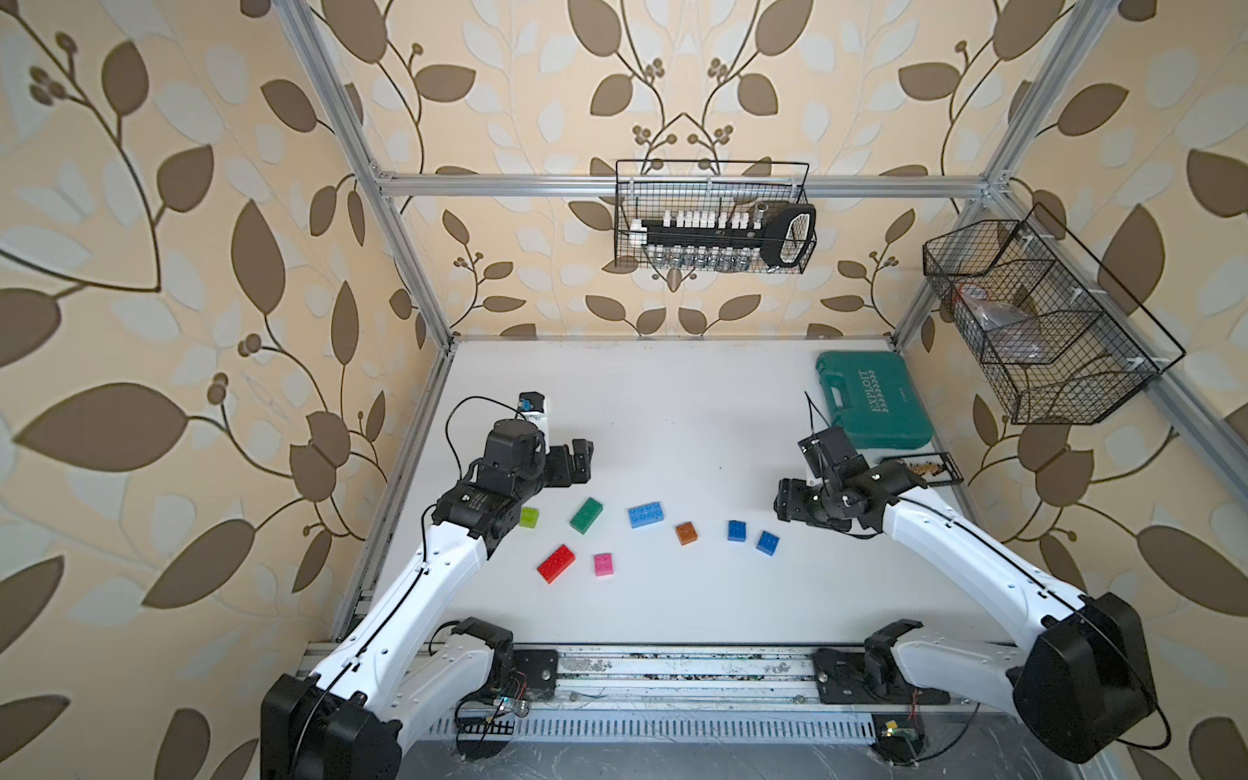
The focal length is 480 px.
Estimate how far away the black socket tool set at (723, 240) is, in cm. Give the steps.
Real size ~ 10.7 cm
Edge pixels: (723, 211), (723, 269)
Size in the image = 269 - 211 = 58 px
Distance = focal length * real size / size in the image = 480 * 10.7 / 58 = 88.6 cm
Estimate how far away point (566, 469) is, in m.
0.710
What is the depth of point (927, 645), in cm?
60.1
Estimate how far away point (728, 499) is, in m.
0.947
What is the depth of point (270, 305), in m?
0.711
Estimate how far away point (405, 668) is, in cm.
45.1
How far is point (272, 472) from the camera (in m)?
0.710
